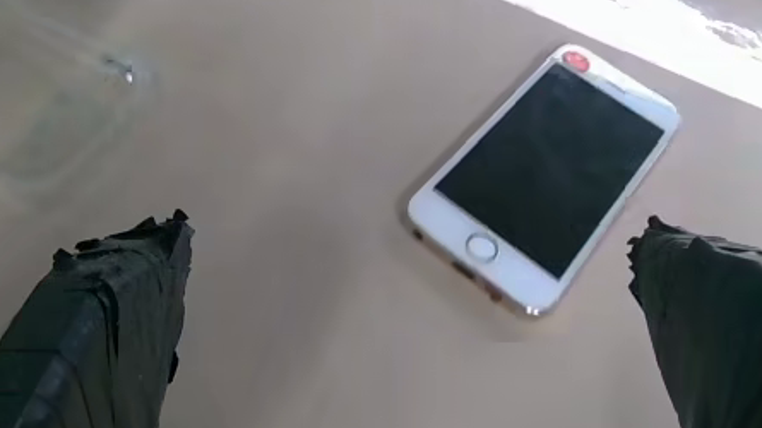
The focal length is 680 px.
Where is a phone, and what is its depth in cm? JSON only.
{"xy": [543, 173], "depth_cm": 22.4}
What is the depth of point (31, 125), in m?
0.202
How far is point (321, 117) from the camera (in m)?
0.224
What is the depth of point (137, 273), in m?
0.080
